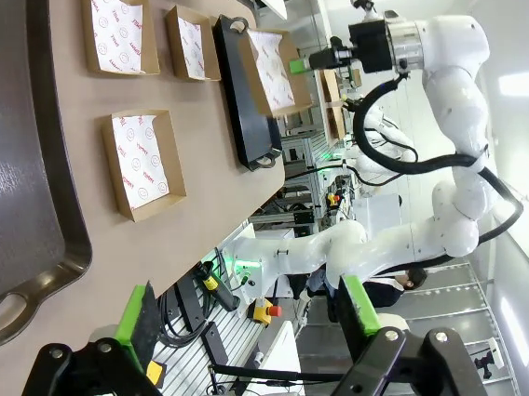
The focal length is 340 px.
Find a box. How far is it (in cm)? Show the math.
Position in the image: (161, 124)
Edges: (133, 110), (154, 214)
Span in the image = sqrt((154 - 133)^2 + (214 - 110)^2) = 106 px
Real span ≈ 15.6 cm
Distance from the camera = focal length * real span / span in the image = 340 * 15.6 / 106 = 50.0 cm
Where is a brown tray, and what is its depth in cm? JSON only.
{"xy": [25, 244], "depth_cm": 28.2}
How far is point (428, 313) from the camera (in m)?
3.51
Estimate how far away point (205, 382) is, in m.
0.77
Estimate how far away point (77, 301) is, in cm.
33.6
